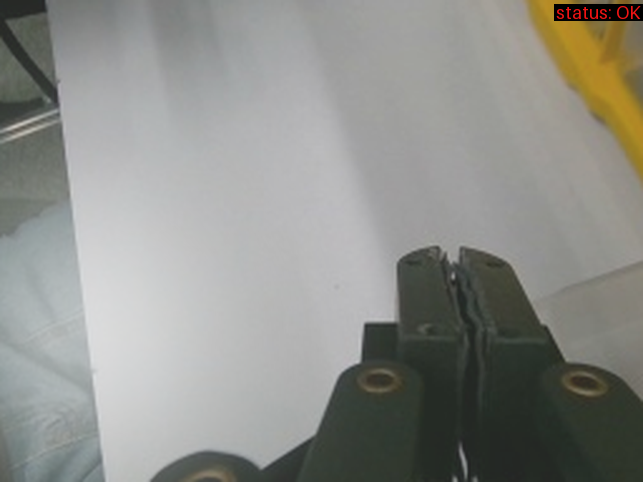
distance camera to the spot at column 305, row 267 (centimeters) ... 27.9
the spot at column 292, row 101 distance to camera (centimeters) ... 32.4
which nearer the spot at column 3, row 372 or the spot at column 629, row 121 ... spot at column 629, row 121
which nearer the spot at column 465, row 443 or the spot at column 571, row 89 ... spot at column 465, row 443
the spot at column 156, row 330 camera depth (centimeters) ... 28.8
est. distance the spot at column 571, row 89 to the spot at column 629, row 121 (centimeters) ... 4.9
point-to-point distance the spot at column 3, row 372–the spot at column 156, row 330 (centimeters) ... 16.1
